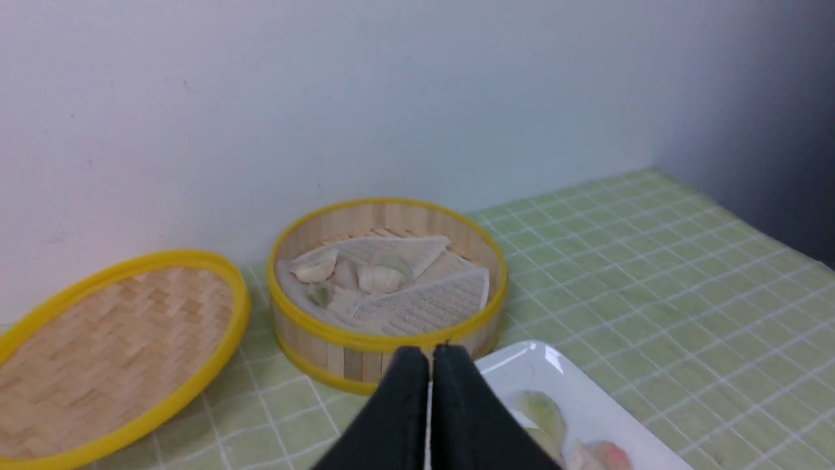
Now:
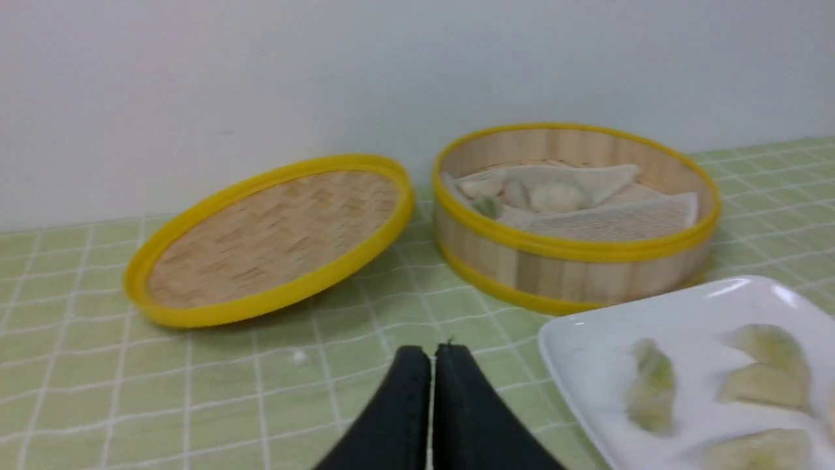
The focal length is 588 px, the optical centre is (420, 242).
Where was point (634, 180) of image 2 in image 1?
[446, 249]
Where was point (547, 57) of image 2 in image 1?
[364, 144]
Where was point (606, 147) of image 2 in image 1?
[424, 217]
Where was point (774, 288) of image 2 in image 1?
[544, 350]
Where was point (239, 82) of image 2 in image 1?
[58, 196]
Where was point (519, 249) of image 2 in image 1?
[345, 347]
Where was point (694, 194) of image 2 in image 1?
[487, 270]
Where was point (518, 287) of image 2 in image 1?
[346, 376]
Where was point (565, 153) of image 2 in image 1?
[390, 222]
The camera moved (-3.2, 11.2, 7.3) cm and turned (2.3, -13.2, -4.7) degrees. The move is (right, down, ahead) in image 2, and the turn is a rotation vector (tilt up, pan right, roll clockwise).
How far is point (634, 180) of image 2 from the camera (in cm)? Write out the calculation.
Same point in image 1: (446, 249)
Lens distortion: small
Corrected for the turn = (446, 249) rotated by (-2.3, 13.2, 4.7) degrees = (584, 281)
Parallax in y = 281 - 180 = 101 px
Pixels from centre = 281 - 242 = 39 px
Depth = (focal length * move down - pixels from centre * move ahead) / parallax = (588 * 11.2 - 39 * 7.3) / 101 = (6585.6 - 284.7) / 101 = 6300.9 / 101 = 62.4 cm
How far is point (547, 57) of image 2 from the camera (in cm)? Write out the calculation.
Same point in image 1: (364, 144)
Lens distortion: small
Corrected for the turn = (364, 144) rotated by (-2.3, 13.2, 4.7) degrees = (507, 169)
Parallax in y = 169 - 57 = 112 px
Pixels from centre = 169 - 242 = -73 px
Depth = (focal length * move down - pixels from centre * move ahead) / parallax = (588 * 11.2 - (-73) * 7.3) / 112 = (6585.6 - (-532.9)) / 112 = 7118.5 / 112 = 63.6 cm
